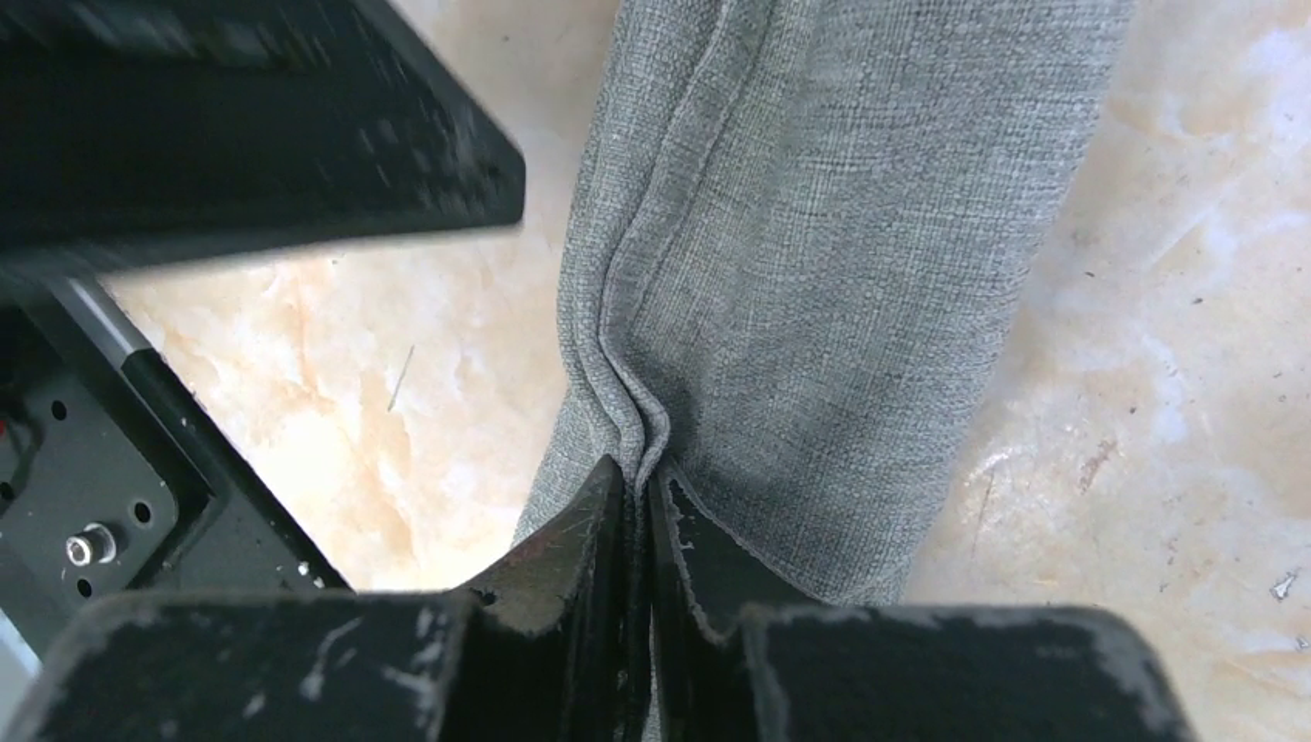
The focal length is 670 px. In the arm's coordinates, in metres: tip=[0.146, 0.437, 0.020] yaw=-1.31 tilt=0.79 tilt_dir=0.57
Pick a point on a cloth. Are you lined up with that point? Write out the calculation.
Cloth: pixel (835, 142)
Where the gripper would land if lowered vertically: (648, 459)
Gap right in the picture ≈ 0.040 m
Gap up in the picture ≈ 0.065 m
Picture right, in the arm's axes = (cos(yaw), sin(yaw)) = (cos(-1.31), sin(-1.31)) = (0.258, -0.966)
Picture up, in the arm's axes = (-sin(yaw), cos(yaw)) = (0.966, 0.258)
Move = gap right × picture right + gap up × picture up = 0.040 × (0.258, -0.966) + 0.065 × (0.966, 0.258) = (0.073, -0.022) m
New position = tip + move = (0.146, 0.437) + (0.073, -0.022) = (0.219, 0.415) m
Length of the move = √(0.073² + (-0.022)²) = 0.076 m
Lined up (within 0.02 m)? 0.076 ≥ 0.02, so no
